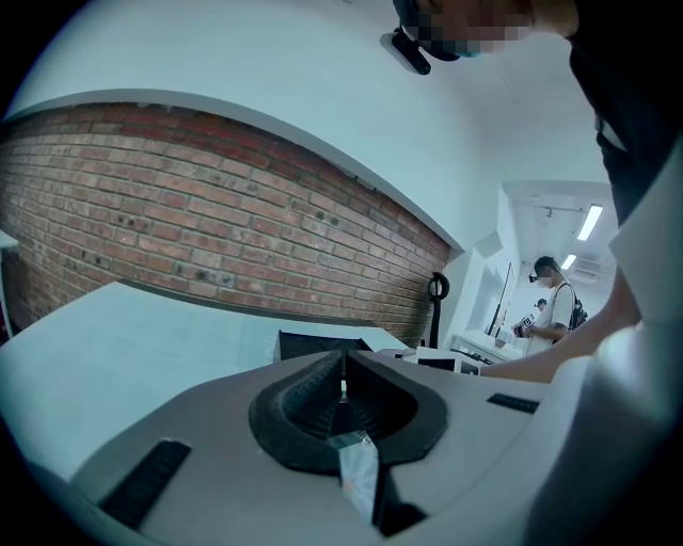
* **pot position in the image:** Not in view.
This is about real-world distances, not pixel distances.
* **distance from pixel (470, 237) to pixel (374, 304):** 95.4 cm.
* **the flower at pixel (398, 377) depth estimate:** Not in frame.
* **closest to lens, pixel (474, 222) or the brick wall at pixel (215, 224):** The brick wall at pixel (215, 224).
